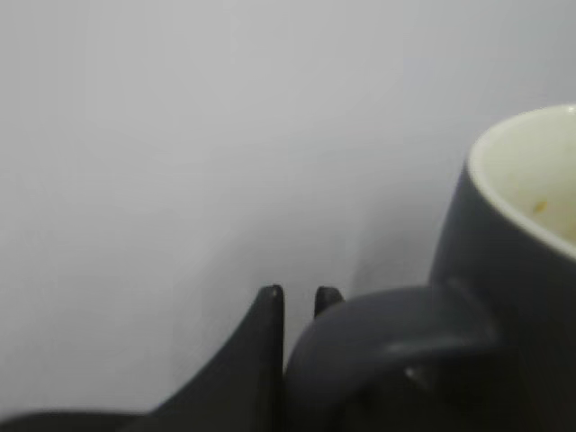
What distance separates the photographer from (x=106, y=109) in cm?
18.5

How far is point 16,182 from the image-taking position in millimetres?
202

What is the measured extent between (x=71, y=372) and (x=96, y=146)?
0.134 meters

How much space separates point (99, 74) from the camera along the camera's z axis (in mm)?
180

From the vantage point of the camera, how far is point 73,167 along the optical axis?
0.644 feet

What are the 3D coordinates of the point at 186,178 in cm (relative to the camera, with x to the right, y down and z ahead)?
(-4.5, -1.0, 19.6)

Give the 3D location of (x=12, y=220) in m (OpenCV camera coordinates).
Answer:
(-0.130, 0.009, 0.210)

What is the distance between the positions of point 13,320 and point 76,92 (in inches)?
5.24

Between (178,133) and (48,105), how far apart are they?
2.12 inches

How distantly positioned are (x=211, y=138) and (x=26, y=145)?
3.16 inches

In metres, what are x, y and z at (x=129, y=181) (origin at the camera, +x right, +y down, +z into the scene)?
(-0.071, -0.009, 0.198)

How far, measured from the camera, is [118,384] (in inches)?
9.79

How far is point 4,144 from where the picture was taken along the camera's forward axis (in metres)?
0.194

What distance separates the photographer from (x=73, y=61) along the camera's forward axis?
0.588 ft

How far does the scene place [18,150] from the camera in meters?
0.194

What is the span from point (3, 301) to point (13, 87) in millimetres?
116

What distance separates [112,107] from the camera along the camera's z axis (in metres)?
0.185
